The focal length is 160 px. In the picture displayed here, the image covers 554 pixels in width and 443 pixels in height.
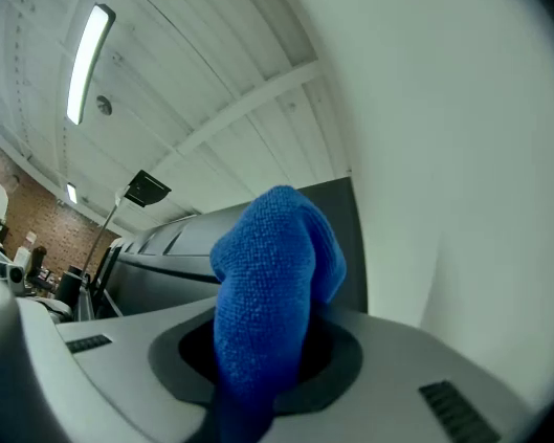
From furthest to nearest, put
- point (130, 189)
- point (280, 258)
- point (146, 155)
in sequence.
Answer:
1. point (146, 155)
2. point (130, 189)
3. point (280, 258)

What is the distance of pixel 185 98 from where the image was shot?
963 mm

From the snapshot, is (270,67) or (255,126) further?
(255,126)

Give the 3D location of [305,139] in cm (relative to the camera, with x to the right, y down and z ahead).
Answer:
(23.4, -64.4, 116.6)

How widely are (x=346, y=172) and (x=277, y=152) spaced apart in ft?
2.08

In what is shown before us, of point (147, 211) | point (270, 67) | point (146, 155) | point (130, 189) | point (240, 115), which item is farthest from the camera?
point (147, 211)

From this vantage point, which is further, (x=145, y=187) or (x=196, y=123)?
(x=196, y=123)

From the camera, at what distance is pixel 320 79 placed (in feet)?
2.60

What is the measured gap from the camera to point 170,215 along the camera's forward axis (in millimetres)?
2529

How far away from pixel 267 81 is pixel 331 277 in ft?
4.08

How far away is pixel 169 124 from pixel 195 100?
41.4 centimetres

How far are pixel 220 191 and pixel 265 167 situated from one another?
0.71 metres

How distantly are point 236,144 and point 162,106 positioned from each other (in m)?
0.79

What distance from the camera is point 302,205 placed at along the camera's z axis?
72 mm

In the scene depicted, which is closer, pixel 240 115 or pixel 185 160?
pixel 240 115

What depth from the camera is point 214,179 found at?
65.56 inches

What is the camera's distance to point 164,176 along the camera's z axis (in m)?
1.73

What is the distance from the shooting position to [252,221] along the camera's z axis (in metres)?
0.07

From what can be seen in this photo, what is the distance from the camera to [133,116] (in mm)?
1054

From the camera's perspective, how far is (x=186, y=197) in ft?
6.62

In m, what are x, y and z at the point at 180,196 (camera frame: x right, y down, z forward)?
(-1.391, -0.360, 2.022)

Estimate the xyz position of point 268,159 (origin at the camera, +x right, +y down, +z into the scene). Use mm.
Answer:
(-70, -559, 1368)

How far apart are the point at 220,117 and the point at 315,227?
55.35 inches
